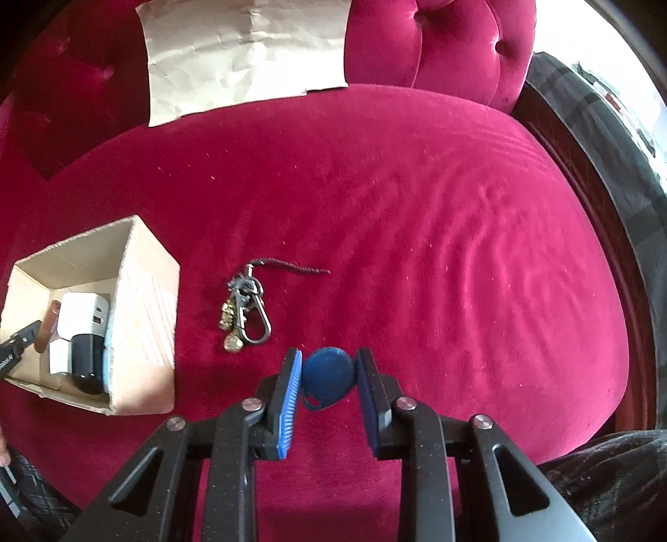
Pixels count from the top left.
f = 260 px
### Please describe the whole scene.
A two-jawed gripper reaches over a pinkish-red upholstered chair, with a round blue object between its jaws. An open box holding several small items is on the left, and a metal clip with a short chain lies near the middle of the seat. A creased sheet of paper rests against the buttoned backrest.

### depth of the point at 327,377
0.112 m.

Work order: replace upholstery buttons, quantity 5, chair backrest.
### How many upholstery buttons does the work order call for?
5 buttons

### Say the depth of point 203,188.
0.212 m.

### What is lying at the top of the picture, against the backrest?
It is a creased sheet of pale paper.

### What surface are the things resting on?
They are on the deep pinkish-red, velvety seat of an upholstered chair.

